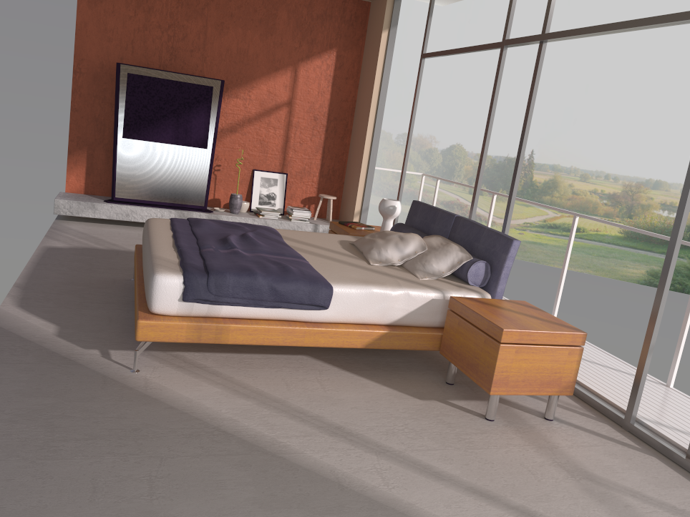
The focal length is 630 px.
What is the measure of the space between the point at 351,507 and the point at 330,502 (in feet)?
0.29

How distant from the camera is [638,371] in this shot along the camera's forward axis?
12.3 ft

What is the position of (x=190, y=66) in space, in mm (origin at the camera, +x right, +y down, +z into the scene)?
(-1878, -2343, 7693)

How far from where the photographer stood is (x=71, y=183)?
7591 mm

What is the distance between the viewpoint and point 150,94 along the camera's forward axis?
7251 millimetres

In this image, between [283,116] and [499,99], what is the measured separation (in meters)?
17.2

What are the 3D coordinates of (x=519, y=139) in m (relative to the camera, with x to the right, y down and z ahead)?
(6.44, -4.42, 23.52)

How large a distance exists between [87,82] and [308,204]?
309cm

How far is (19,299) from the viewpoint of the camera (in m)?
4.44

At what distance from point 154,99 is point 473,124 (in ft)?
60.6

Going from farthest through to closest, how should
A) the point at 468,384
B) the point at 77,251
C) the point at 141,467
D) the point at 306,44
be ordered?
the point at 306,44, the point at 77,251, the point at 468,384, the point at 141,467

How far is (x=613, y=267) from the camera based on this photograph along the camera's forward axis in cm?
2294

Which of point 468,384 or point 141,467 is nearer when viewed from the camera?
point 141,467

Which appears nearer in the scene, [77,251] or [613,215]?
[77,251]

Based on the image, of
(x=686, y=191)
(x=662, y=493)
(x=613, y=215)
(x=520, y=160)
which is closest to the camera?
(x=662, y=493)

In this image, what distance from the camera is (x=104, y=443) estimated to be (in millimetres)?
2777

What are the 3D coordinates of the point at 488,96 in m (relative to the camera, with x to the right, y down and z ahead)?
(5.35, -6.06, 23.71)

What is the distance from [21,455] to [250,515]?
3.26ft

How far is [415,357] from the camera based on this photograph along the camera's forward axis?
14.7 feet

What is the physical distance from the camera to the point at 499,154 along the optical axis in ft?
78.2

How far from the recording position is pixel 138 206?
7389 mm

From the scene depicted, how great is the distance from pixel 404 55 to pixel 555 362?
2267 cm

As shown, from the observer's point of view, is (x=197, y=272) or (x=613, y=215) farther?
(x=613, y=215)
